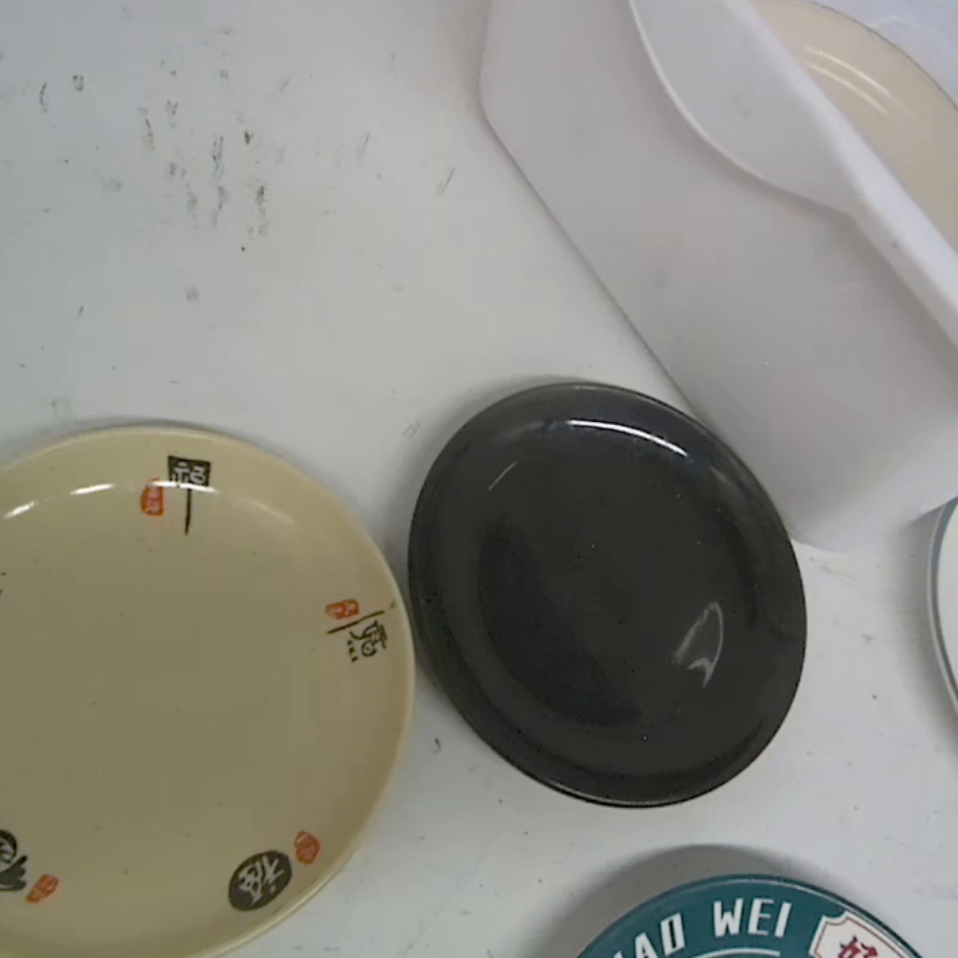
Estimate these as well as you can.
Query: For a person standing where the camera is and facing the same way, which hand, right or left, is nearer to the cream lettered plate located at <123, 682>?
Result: left
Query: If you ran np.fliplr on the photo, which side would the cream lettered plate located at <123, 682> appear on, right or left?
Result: right
